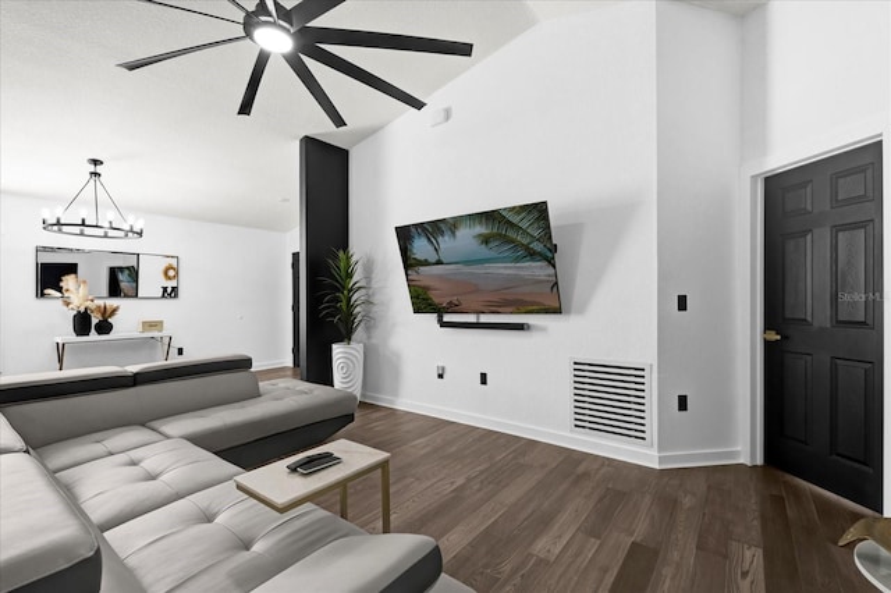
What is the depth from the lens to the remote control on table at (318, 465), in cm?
166.0
